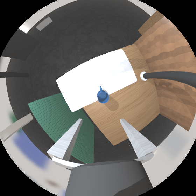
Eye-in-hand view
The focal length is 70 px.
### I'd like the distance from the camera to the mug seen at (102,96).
about 53.1 cm

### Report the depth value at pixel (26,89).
about 114.6 cm

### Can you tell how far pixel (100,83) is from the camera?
about 51.3 cm

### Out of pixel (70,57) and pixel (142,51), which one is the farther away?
pixel (70,57)

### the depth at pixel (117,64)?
about 48.4 cm

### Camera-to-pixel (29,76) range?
about 108.1 cm

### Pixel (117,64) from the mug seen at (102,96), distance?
about 30.0 cm

